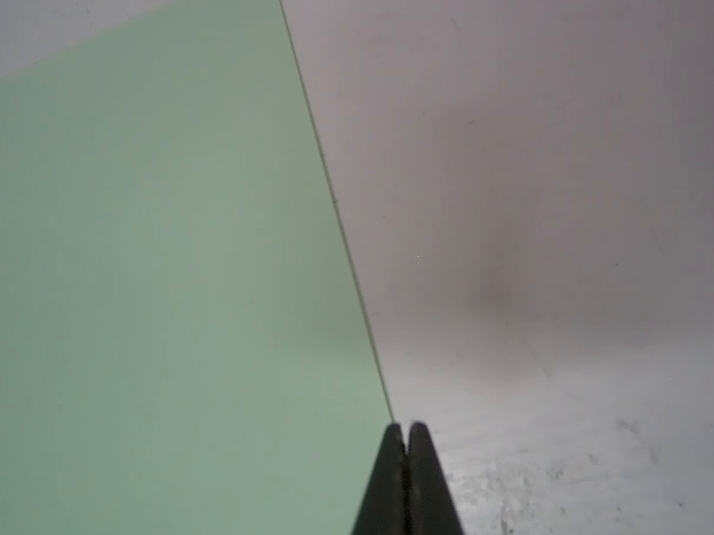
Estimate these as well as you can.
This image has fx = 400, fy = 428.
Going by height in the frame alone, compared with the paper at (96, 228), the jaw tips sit lower.
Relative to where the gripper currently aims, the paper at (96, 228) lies 5 inches left and 1 inch up.
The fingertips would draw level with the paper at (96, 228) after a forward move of 3 inches.
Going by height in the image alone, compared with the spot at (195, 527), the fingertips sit higher.
